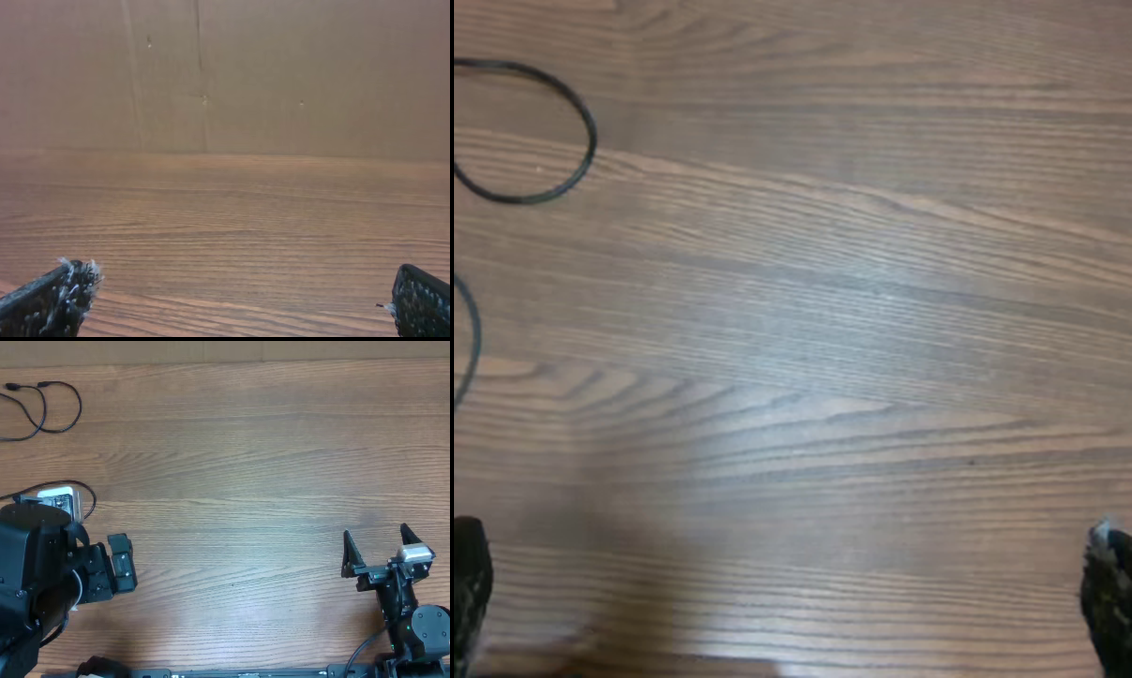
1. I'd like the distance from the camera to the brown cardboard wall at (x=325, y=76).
In this image, the depth of the brown cardboard wall at (x=325, y=76) is roughly 55 centimeters.
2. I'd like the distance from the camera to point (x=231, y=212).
In this image, the depth of point (x=231, y=212) is roughly 45 centimeters.
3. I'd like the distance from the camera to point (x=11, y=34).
In this image, the depth of point (x=11, y=34) is roughly 63 centimeters.
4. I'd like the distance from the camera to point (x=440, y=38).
In this image, the depth of point (x=440, y=38) is roughly 49 centimeters.
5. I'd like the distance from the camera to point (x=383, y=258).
In this image, the depth of point (x=383, y=258) is roughly 35 centimeters.
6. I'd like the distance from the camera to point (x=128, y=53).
In this image, the depth of point (x=128, y=53) is roughly 60 centimeters.
